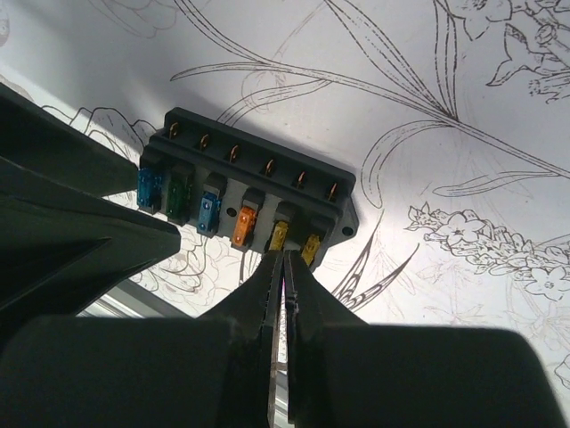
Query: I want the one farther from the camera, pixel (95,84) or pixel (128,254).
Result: pixel (95,84)
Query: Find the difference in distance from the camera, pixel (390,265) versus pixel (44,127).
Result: approx. 4.9 cm
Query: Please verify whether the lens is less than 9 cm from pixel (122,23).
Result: no
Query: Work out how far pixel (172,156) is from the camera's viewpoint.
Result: approx. 15.1 cm
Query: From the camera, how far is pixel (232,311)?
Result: approx. 8.2 cm
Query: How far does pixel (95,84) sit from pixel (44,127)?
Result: approx. 4.8 cm
